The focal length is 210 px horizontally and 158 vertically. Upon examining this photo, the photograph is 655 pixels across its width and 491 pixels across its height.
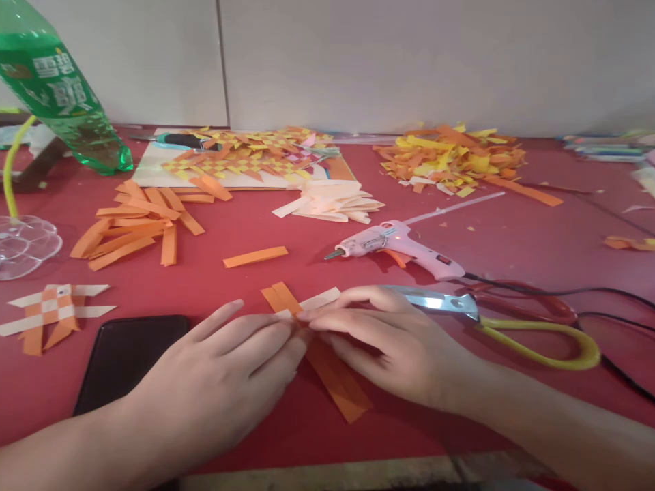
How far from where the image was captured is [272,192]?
30.2 centimetres

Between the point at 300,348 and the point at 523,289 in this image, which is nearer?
the point at 300,348

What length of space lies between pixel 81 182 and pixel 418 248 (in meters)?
0.463

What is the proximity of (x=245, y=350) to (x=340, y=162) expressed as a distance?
1.277ft

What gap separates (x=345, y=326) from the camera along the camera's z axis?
17.1cm

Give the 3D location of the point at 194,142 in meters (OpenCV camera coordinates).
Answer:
(-0.216, -0.232, 0.306)

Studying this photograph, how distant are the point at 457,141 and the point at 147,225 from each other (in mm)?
520

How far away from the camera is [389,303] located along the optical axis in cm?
20.4

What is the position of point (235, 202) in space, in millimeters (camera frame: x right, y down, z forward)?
(-125, -81, 273)

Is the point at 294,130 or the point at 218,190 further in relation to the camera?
the point at 294,130

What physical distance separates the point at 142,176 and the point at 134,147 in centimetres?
11.3

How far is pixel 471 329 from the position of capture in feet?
0.887

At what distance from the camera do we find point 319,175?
0.352 metres

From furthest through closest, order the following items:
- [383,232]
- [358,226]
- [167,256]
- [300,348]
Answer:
1. [358,226]
2. [383,232]
3. [167,256]
4. [300,348]

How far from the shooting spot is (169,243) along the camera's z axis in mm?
204

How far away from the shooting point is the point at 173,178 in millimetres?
258

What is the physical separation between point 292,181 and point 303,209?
71 mm

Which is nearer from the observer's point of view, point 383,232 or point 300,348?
point 300,348

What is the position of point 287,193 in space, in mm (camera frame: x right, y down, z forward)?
(-59, -102, 309)

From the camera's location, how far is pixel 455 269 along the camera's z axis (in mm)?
282

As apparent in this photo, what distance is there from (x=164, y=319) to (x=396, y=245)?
10.38 inches

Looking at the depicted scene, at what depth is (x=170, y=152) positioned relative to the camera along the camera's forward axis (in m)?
0.284

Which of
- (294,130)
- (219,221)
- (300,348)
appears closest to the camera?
(300,348)
